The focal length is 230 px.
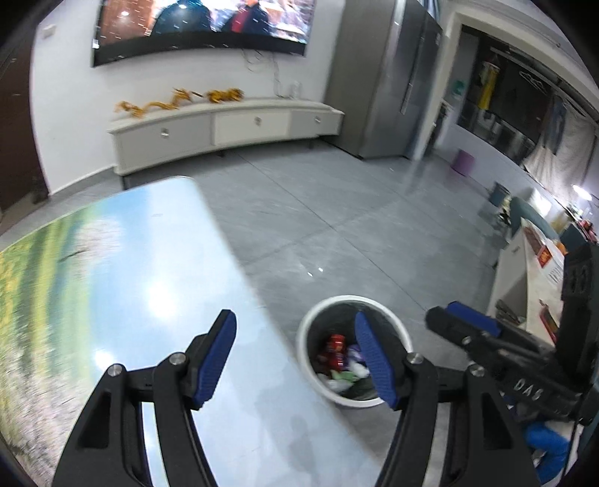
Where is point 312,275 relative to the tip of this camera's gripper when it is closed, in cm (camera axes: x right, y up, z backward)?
(6.2, -5.3, -74.0)

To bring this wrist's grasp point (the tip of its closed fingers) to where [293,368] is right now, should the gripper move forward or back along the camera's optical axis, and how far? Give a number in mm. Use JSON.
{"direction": "forward", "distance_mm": 58}

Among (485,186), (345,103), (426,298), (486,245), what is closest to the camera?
(426,298)

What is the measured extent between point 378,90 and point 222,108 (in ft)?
3.983

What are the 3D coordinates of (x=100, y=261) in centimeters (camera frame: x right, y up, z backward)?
(-25.8, -1.2, -22.1)

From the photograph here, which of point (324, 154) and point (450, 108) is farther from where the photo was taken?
point (450, 108)

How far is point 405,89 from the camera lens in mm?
1540

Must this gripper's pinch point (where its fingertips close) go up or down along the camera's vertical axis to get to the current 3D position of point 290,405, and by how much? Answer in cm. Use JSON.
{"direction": "down", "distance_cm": 9.4}

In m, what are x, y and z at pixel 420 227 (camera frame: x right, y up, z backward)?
(0.776, 0.157, -1.285)

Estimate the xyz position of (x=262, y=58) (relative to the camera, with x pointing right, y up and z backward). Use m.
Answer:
(-0.252, 1.445, -1.251)

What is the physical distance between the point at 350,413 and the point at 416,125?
2690 millimetres

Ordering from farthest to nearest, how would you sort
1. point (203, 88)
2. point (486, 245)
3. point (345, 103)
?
point (345, 103)
point (486, 245)
point (203, 88)

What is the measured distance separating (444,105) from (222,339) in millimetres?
3628

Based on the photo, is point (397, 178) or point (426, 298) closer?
point (426, 298)

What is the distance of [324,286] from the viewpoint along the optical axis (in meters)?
0.840

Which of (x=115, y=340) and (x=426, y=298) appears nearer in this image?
(x=115, y=340)

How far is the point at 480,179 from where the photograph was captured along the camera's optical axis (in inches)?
104.50

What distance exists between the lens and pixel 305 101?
170.1 centimetres

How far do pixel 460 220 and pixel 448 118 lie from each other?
2.252 metres

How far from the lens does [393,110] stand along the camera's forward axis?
166.6 centimetres

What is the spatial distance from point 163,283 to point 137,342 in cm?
7.4

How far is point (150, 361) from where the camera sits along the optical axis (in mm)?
163

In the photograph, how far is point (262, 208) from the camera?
1.124 metres

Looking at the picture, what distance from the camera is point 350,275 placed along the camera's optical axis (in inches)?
35.44

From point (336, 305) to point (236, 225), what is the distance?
26.20 inches

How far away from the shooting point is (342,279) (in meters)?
0.882

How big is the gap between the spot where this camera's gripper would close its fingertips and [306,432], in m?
0.116
